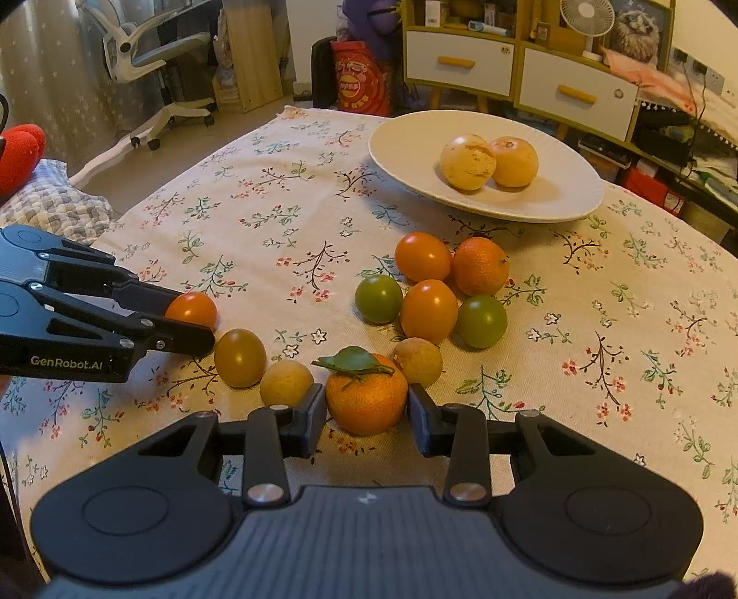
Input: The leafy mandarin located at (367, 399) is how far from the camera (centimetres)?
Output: 13.2 centimetres.
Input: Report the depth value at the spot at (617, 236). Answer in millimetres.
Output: 240 millimetres.
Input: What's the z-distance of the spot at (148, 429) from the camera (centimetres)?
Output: 15.7 centimetres.
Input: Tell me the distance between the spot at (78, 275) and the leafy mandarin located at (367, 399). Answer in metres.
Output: 0.177 metres.
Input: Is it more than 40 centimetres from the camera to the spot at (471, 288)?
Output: Nope.
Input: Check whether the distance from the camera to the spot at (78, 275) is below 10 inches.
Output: Yep.
